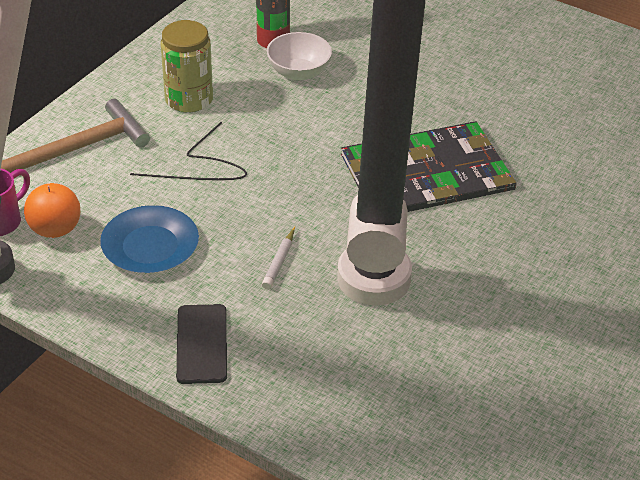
In terms of distance from the camera, does point (581, 29) exceed the mug at pixel (11, 199)? (Y/N) Answer: Y
Calculate the distance from the mug at pixel (11, 199) to the book at pixel (446, 166). Round it. Answer: roughly 2 ft
In this picture, how far from the camera is the book at pixel (446, 166)? Round it. Answer: roughly 7 ft
Which is the far one, the bowl at pixel (299, 55) or the plate at pixel (149, 239)? Answer: the bowl
Find the depth of point (352, 154). Round it. Answer: roughly 7 ft
What's the range from the camera to point (624, 97)? Round it. Answer: roughly 7 ft
How far does point (442, 170) lie from the point of view of this shot? Round it. Answer: roughly 7 ft
